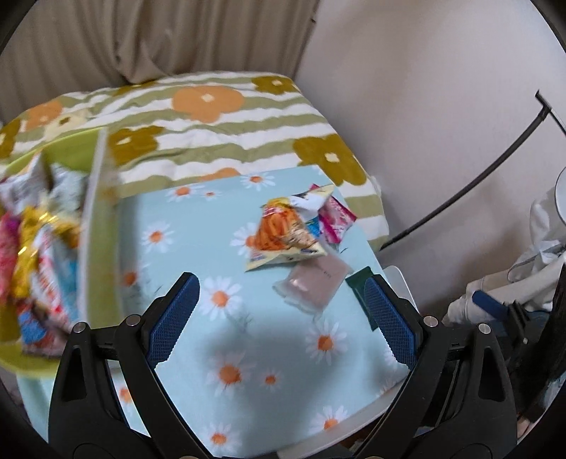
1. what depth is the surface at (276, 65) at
1.132 meters
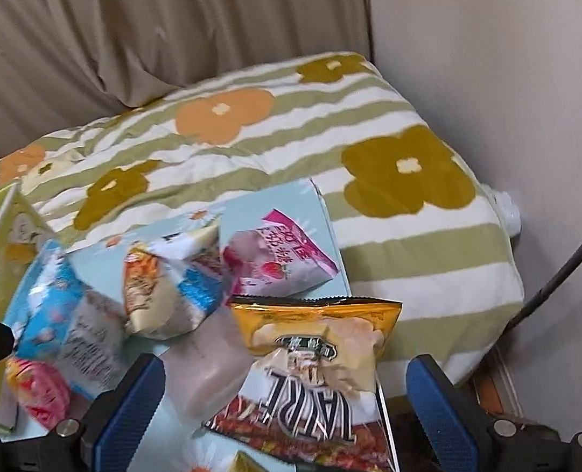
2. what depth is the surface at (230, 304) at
0.231 meters
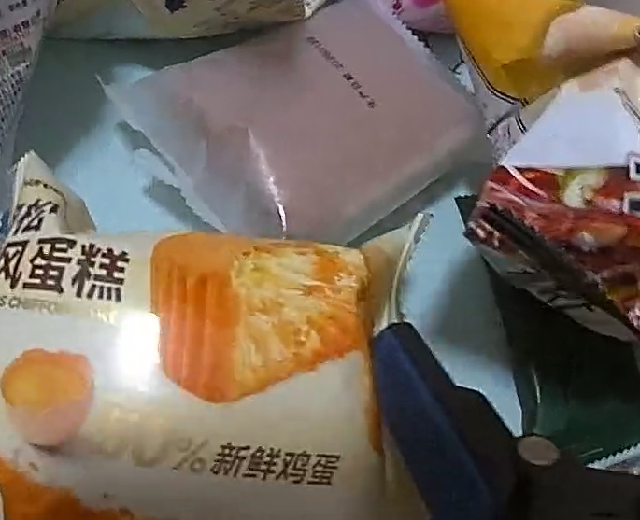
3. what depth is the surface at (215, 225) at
0.139 meters
